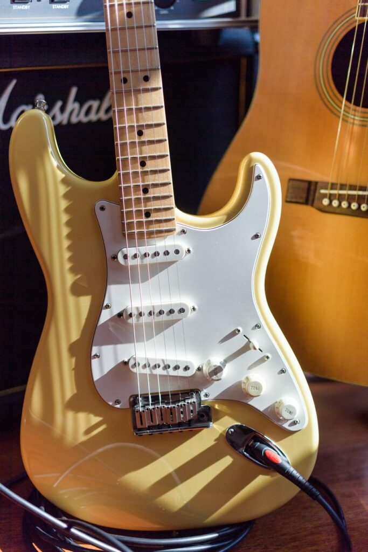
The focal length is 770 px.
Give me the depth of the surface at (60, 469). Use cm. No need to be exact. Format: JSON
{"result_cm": 79}
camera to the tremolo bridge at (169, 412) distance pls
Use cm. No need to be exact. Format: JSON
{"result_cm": 78}
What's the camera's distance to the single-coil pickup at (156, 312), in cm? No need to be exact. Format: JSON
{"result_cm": 79}
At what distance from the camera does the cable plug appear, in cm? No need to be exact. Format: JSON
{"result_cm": 77}
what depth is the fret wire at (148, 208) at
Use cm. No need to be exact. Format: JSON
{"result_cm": 79}
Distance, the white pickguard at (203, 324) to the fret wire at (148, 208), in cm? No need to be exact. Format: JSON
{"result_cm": 13}
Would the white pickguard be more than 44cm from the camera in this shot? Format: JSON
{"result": true}
